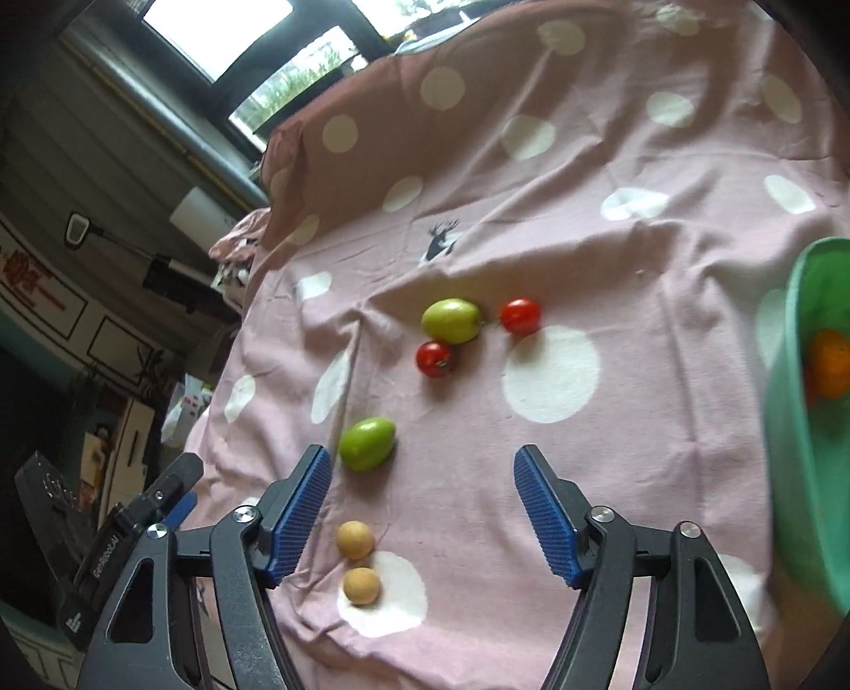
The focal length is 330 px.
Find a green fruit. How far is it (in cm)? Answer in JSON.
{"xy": [367, 444], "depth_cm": 22.1}
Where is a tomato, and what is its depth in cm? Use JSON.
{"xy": [520, 315], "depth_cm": 21.4}
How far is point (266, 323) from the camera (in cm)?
43.3
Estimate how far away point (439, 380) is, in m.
0.25
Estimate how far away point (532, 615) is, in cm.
13.3
